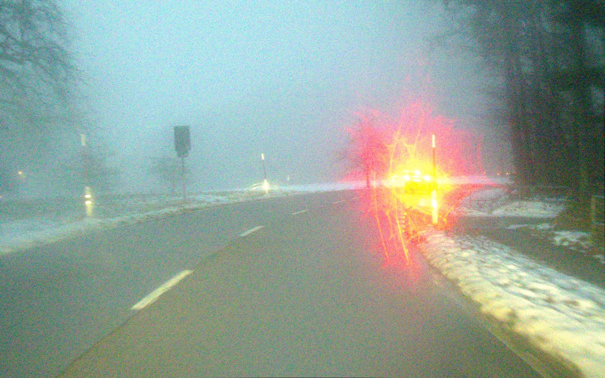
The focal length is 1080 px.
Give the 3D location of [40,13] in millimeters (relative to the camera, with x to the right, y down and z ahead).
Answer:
(-9467, -6205, 39293)

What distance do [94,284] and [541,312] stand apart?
5.88 meters

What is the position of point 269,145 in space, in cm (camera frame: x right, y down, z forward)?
(-159, -202, 5497)

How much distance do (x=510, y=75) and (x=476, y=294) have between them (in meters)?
30.0

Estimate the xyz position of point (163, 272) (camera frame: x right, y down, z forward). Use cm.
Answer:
(-201, 127, 1582)

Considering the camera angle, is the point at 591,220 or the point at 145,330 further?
the point at 591,220

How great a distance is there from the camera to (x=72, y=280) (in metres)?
14.2

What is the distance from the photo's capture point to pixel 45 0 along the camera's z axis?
42944mm

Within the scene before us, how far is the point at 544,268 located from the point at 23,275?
7436 mm

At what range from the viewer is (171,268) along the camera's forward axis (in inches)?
621

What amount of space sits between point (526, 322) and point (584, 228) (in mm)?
14754

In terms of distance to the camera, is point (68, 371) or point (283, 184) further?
point (283, 184)

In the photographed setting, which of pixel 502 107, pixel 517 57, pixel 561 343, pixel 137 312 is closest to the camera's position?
pixel 561 343

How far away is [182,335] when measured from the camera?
9.78m

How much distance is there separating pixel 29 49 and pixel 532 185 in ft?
62.5

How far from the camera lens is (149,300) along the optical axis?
12137 mm

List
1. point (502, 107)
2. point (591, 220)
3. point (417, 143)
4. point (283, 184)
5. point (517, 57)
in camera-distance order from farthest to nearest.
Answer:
1. point (283, 184)
2. point (502, 107)
3. point (517, 57)
4. point (417, 143)
5. point (591, 220)

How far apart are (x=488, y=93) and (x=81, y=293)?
99.3 feet

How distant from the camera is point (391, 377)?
315 inches

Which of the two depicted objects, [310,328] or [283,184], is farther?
[283,184]

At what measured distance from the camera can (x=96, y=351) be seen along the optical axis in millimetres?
8944

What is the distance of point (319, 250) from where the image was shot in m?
19.8

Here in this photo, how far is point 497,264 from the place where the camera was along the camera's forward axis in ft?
51.3
